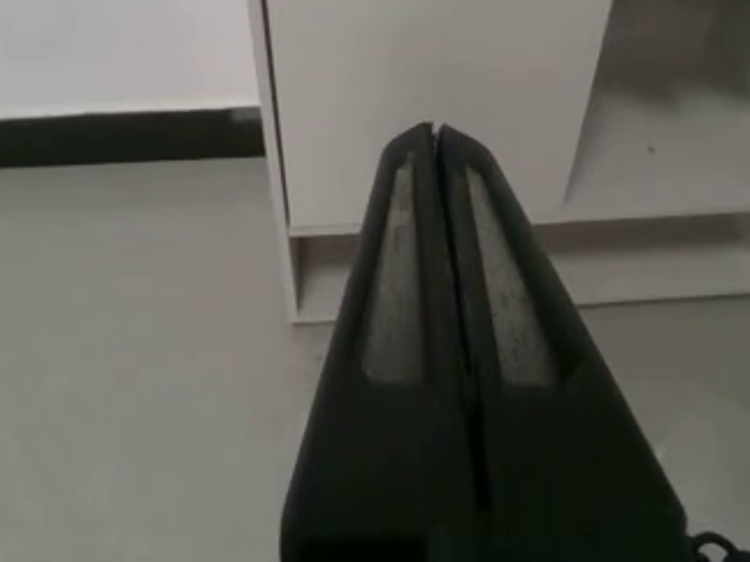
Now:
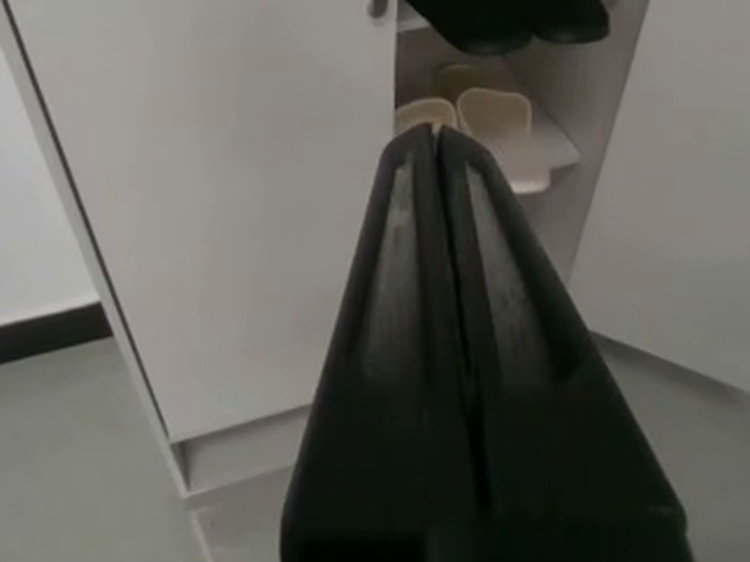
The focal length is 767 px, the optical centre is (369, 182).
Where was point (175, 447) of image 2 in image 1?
[298, 239]
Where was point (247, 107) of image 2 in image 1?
out of view
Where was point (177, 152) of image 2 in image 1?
out of view
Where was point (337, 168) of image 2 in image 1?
out of view
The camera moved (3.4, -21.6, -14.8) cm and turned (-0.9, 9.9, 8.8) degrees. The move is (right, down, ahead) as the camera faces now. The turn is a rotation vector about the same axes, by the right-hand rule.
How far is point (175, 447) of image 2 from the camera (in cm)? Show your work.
Same point in image 1: (298, 239)
Lens distortion: small
Corrected for the turn = (298, 239) rotated by (0.9, -9.9, -8.8) degrees = (171, 249)
Parallax in y = 249 - 447 = -198 px
Pixels from centre = 249 - 182 = 67 px
Depth = (focal length * move down - pixels from centre * move ahead) / parallax = (767 * (-21.6) - 67 * (-14.8)) / (-198) = (-16567.2 - (-991.6)) / (-198) = -15575.6 / (-198) = 78.7 cm
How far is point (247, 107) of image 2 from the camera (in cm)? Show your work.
Same point in image 1: out of view, so can't triangulate
Estimated depth ~ 52.0 cm
